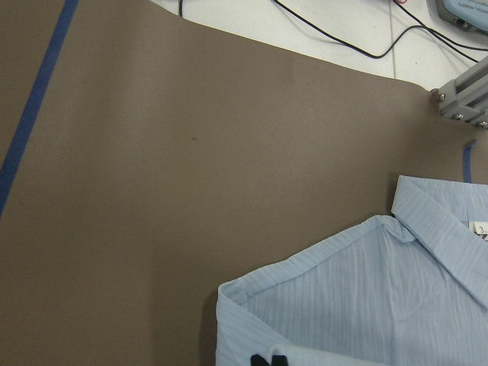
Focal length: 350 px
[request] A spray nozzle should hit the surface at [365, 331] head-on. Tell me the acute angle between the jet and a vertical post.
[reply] 1 deg
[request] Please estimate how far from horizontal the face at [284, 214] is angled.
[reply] 0 deg
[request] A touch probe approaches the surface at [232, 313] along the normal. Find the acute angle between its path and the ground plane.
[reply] 59 deg
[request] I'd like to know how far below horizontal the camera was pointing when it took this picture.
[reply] 64 deg
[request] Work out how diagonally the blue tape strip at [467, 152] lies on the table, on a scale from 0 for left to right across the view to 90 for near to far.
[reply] 72 deg
